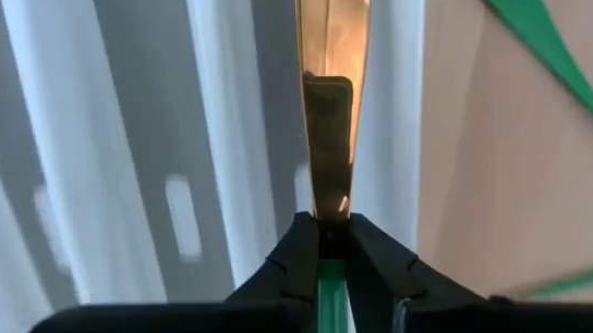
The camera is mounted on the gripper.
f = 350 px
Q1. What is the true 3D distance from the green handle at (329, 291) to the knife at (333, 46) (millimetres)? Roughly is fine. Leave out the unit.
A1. 66

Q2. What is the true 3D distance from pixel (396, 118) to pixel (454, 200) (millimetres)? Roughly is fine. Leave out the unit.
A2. 52

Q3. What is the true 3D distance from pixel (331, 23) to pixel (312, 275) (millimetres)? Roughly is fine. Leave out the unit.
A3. 62

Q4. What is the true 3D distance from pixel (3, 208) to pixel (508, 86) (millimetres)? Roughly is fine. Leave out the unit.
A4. 233

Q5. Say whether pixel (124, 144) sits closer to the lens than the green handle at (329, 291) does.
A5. no

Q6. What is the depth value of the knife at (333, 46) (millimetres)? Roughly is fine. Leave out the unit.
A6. 92

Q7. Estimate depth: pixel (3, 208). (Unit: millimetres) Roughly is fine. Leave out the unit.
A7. 161

